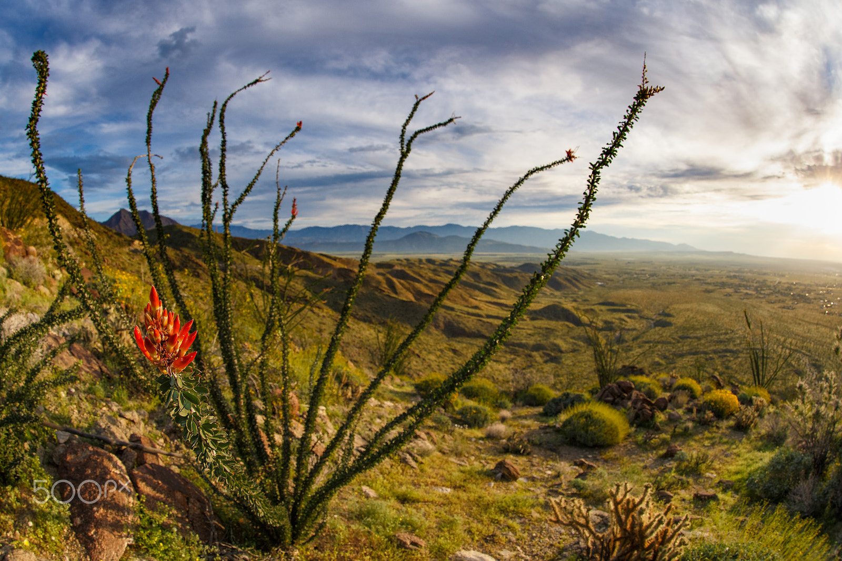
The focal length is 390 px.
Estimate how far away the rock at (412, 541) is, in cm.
400.0
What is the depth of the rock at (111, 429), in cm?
354.3
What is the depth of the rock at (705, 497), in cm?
578.9
